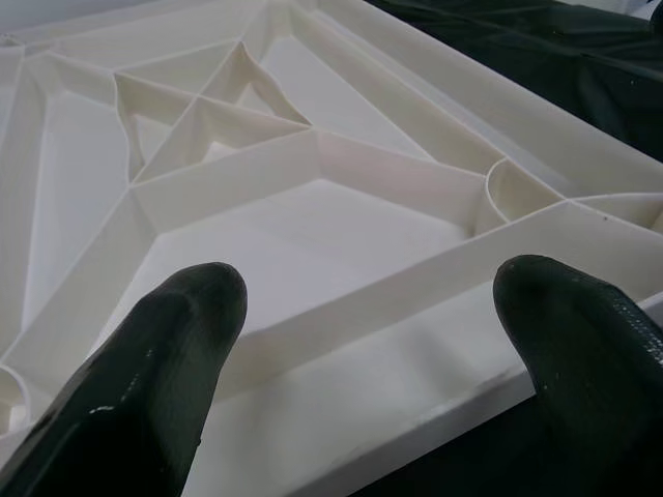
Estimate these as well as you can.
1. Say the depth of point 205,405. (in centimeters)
8.0 cm
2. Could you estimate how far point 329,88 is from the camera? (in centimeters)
26.7 cm
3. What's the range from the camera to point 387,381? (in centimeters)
13.6 cm
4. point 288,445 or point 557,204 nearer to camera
point 288,445
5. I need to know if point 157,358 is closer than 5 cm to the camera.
nope
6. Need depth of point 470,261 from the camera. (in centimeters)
14.9 cm
